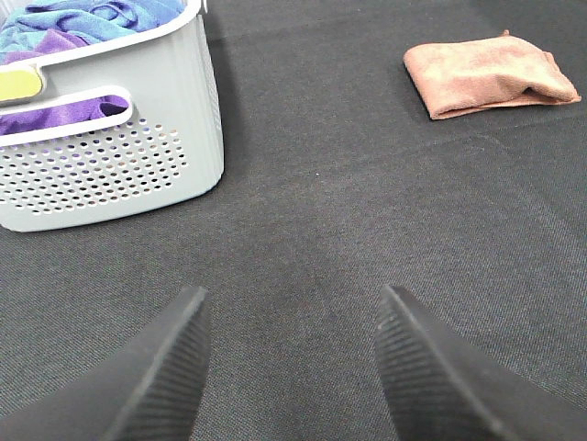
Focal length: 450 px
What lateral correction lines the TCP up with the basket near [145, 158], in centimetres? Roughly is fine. left by 13
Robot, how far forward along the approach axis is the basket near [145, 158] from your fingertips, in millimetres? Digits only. 292
